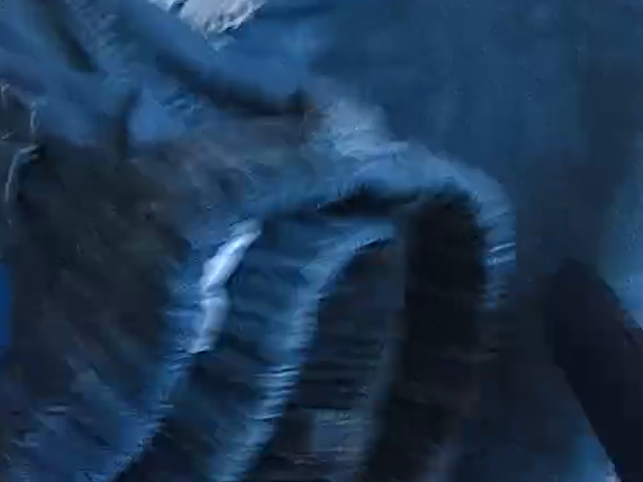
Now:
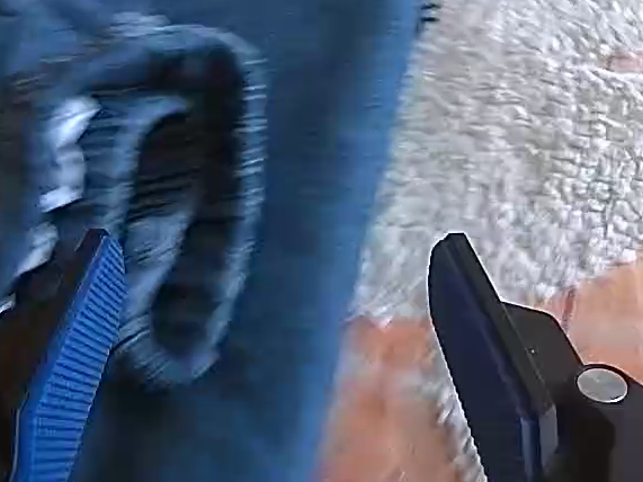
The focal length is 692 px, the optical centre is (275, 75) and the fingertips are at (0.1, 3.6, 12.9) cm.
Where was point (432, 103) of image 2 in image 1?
out of view
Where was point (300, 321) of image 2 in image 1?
out of view
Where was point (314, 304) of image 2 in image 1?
out of view
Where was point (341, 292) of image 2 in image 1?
out of view
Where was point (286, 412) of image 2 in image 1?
out of view
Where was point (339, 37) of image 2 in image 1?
[604, 126]
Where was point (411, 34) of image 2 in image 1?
out of view
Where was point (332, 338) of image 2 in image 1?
out of view
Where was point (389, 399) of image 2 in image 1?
out of view
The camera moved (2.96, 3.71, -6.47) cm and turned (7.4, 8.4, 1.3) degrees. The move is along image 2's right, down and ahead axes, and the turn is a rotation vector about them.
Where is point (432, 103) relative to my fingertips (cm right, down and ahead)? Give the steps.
Same point in image 1: out of view, so can't triangulate
Estimated depth ≈ 19.3 cm
Right of the camera = (x - centre x) * depth / focal length = (432 - 275) * 19.3 / 692 = 4.4 cm
Down from the camera = (y - centre y) * depth / focal length = (103 - 75) * 19.3 / 692 = 0.8 cm
Offset = (right, down, depth) - fingertips = (4.4, 0.8, 19.3) - (0.1, 3.6, 12.9) = (4.3, -2.8, 6.4) cm
Between the fingers? no
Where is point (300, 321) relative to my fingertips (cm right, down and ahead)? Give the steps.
Same point in image 1: out of view, so can't triangulate
Estimated depth ≈ 15.3 cm
Right of the camera ≈ 0.6 cm
Down from the camera ≈ 5.7 cm
Offset = (right, down, depth) - fingertips = (0.6, 5.7, 15.3) - (0.1, 3.6, 12.9) = (0.5, 2.1, 2.4) cm
Between the fingers? no
